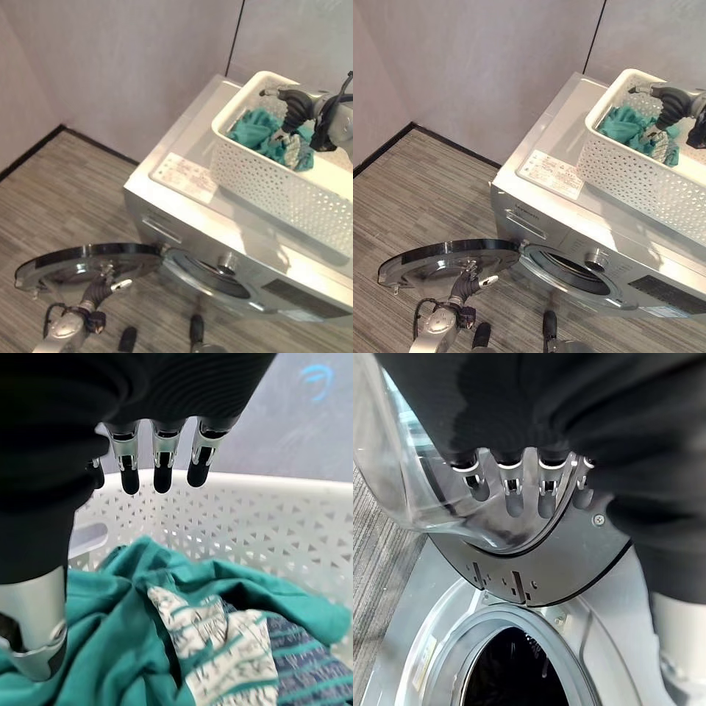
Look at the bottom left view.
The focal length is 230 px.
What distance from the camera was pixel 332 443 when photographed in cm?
35.9

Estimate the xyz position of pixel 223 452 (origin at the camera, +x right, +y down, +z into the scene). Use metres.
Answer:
(0.077, -0.129, 0.415)

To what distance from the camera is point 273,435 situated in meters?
0.385

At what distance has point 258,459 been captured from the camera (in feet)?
1.326

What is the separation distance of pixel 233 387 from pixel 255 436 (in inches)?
13.79

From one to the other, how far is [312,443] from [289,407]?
0.060m

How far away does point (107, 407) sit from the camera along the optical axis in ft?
0.178

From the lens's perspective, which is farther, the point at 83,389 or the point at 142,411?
the point at 142,411

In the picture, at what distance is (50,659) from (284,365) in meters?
0.413

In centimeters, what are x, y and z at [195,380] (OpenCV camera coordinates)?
(0.5, -4.1, 6.8)

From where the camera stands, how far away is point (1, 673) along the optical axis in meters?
0.094

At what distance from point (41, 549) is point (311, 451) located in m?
0.411

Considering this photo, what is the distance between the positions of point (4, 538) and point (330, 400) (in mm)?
416

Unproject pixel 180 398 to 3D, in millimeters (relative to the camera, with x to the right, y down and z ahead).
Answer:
(1, -40, 75)

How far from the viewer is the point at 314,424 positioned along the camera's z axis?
14.17 inches

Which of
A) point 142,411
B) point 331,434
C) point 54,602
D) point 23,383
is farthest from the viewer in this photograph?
point 331,434

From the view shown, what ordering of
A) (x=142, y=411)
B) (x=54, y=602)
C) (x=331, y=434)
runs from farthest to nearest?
(x=331, y=434)
(x=142, y=411)
(x=54, y=602)

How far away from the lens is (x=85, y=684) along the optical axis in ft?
0.315

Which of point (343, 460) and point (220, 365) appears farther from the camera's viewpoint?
point (343, 460)

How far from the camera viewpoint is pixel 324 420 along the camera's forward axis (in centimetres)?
35.3

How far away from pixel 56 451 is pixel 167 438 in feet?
0.304

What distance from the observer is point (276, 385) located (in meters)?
0.352

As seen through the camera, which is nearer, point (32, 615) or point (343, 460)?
point (32, 615)
